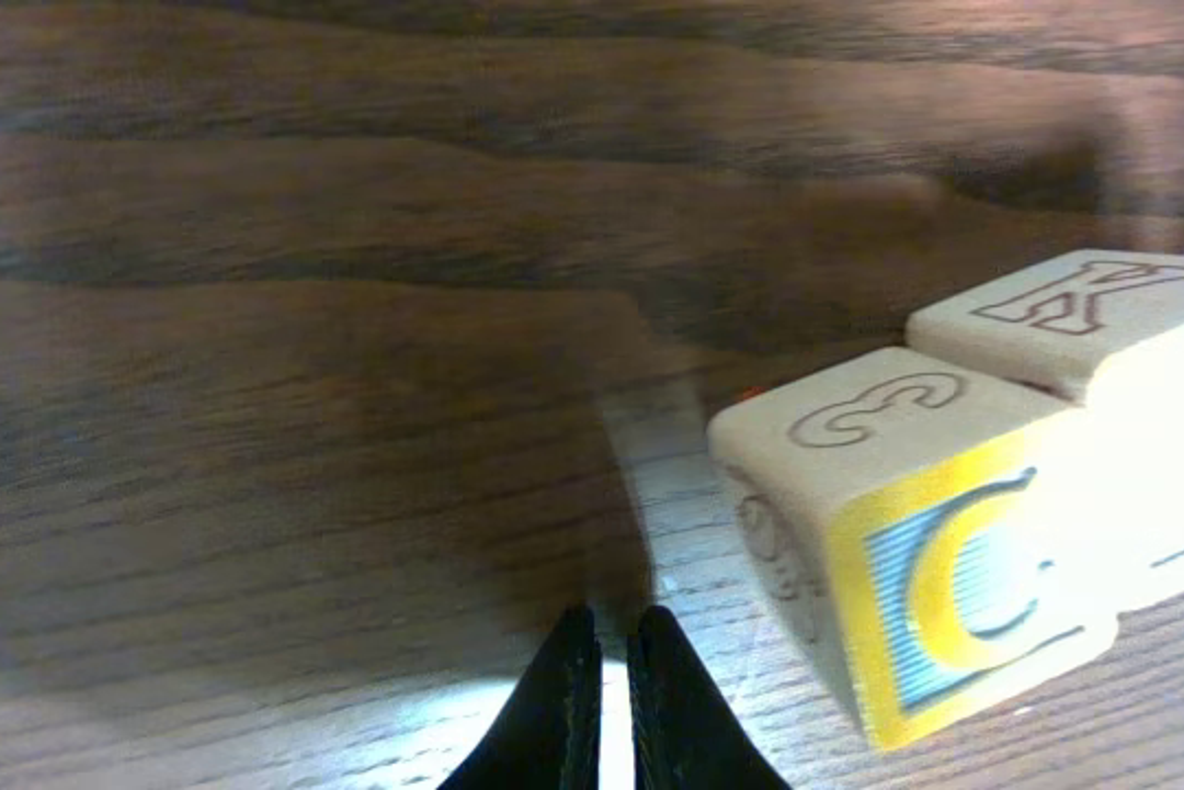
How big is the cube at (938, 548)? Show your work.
Real size ≈ 4.1 cm
Endpoints: (867, 357), (995, 700)
Size in pixels = √((995 - 867)² + (700 - 357)²) = 366 px
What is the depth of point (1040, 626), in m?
0.073
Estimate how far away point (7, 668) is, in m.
0.081
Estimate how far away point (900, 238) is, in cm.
9.2
